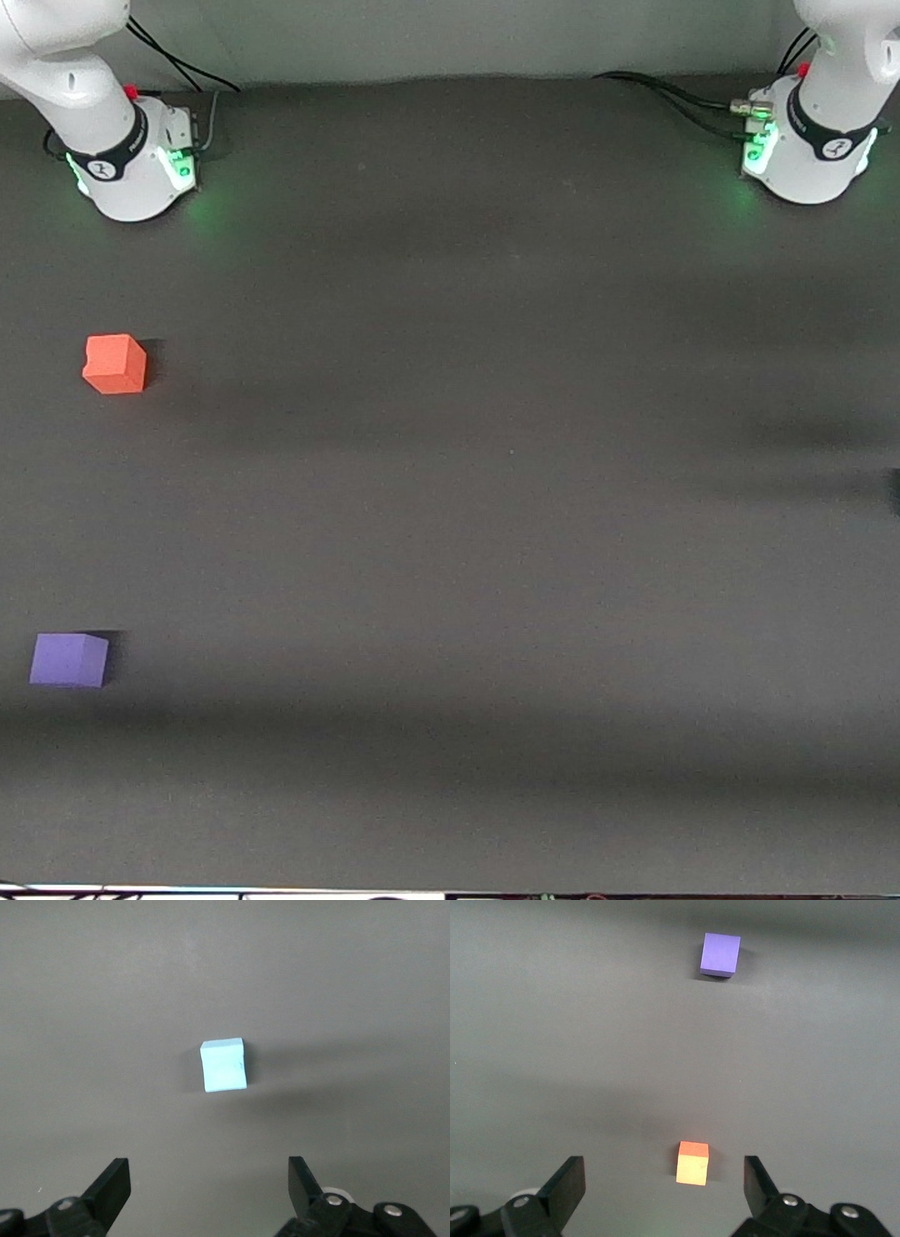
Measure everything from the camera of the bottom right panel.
Planning a pinch grasp: is the purple block seen at (721, 953) narrower than the 10 cm finger gap? (yes/no)
Yes
Find which of the purple block seen at (721, 953) and the orange block seen at (692, 1165) lies farther from the camera.
The orange block
